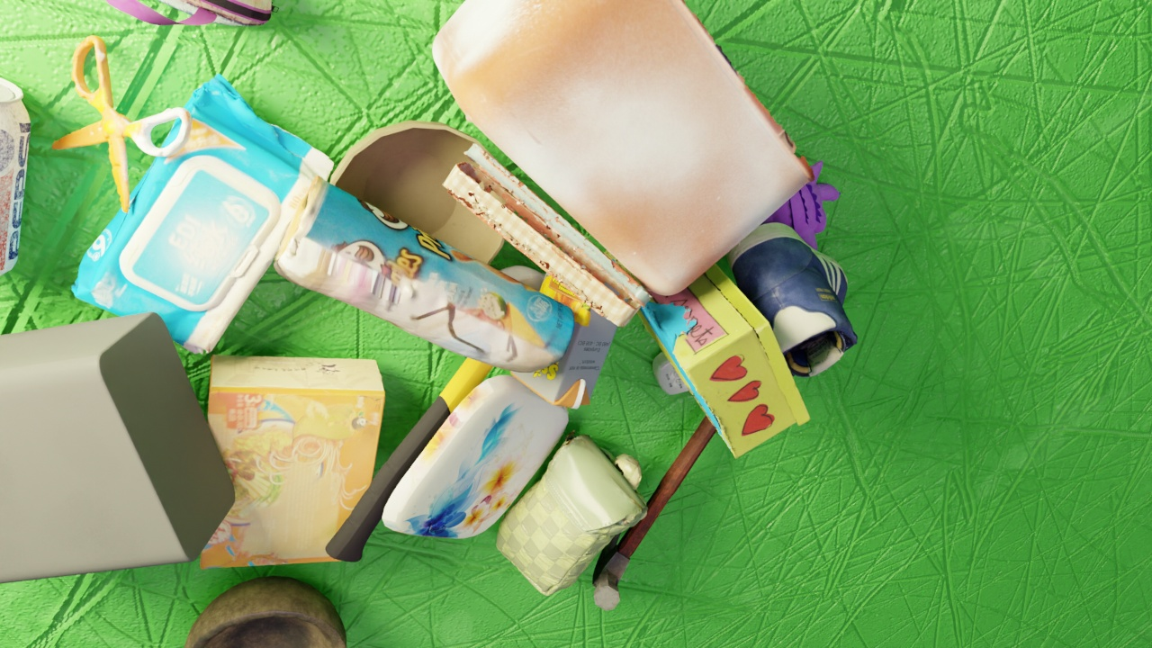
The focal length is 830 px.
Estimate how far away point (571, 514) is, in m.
0.841
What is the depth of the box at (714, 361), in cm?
73.8
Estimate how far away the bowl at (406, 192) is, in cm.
69.2
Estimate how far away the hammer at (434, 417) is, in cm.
75.8
